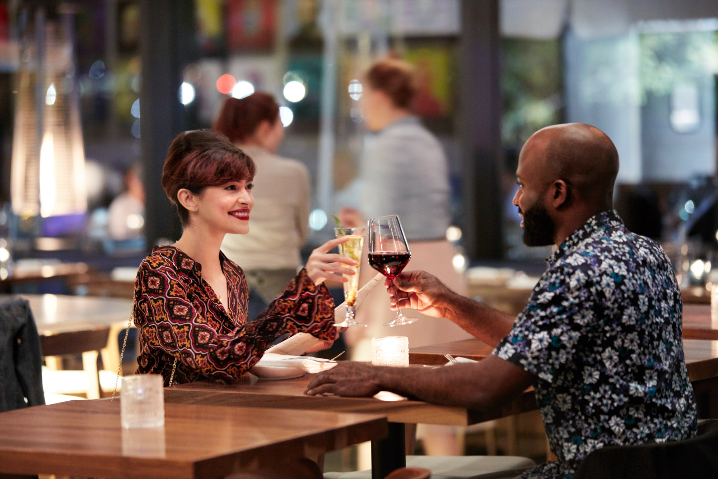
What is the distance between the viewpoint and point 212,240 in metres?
4.08

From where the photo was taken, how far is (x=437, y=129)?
11.2 m

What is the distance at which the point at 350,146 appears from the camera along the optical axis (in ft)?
38.6

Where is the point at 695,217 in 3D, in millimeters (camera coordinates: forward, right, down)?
(9340, 2001, -130)

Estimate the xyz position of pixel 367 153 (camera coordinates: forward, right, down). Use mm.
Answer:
(10890, 58, -595)

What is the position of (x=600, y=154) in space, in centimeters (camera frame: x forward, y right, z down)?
(318, 49, -17)

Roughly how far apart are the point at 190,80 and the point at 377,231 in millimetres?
8911

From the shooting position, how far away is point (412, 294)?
406 centimetres

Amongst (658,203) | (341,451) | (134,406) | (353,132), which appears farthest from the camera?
(353,132)

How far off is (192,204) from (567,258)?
1.34m

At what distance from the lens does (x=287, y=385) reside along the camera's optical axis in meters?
3.55

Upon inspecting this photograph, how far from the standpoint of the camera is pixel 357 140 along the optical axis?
11.8m

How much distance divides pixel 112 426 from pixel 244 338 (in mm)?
699

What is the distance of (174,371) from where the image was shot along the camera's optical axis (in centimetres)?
371

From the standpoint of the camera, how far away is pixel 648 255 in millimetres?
3113

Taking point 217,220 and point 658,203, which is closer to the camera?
point 217,220

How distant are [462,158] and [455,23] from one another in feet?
3.08

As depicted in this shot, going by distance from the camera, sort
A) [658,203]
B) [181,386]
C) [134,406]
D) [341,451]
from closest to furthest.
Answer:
[134,406] → [181,386] → [341,451] → [658,203]

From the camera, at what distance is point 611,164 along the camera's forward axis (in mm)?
3208

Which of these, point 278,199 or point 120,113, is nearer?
point 278,199

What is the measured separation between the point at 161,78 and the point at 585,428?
9.67 m

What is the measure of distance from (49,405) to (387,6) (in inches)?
333

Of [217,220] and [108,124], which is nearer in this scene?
[217,220]
